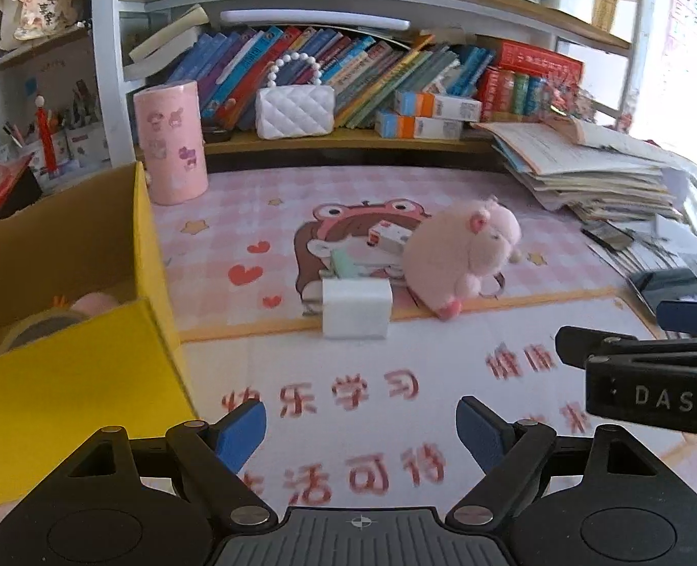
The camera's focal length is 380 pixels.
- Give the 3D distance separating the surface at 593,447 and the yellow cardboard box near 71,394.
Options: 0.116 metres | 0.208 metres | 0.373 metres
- 0.208 metres
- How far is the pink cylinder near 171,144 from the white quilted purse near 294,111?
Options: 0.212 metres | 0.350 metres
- 0.212 metres
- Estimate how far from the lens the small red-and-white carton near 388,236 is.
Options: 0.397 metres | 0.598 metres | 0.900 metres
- 0.397 metres
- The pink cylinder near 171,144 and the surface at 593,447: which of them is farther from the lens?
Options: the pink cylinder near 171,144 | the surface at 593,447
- the pink cylinder near 171,144
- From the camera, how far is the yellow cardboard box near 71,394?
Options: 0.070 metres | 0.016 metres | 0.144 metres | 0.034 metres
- 0.144 metres
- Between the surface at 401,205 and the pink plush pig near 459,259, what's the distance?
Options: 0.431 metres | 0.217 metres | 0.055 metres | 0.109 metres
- 0.217 metres
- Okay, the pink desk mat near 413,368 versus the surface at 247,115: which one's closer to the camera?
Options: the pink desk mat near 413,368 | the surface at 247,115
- the pink desk mat near 413,368
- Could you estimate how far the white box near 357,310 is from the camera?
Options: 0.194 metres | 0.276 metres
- 0.276 metres
